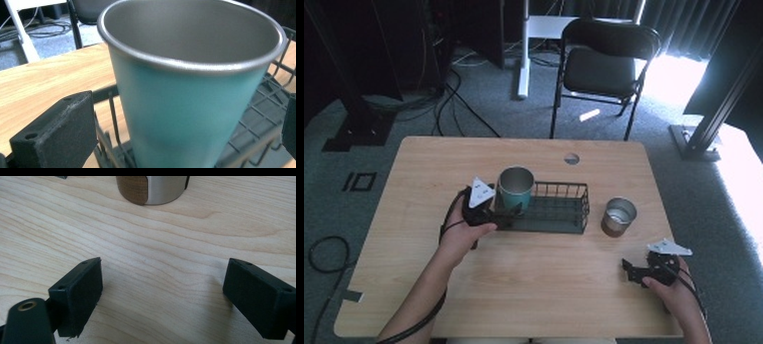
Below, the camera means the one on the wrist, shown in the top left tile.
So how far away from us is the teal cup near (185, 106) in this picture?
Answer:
Depth: 0.088 m.
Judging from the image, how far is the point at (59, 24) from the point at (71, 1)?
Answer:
roughly 1.043 m
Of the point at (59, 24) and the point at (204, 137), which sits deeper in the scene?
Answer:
The point at (59, 24).
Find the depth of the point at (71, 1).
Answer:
That's 1.018 m.
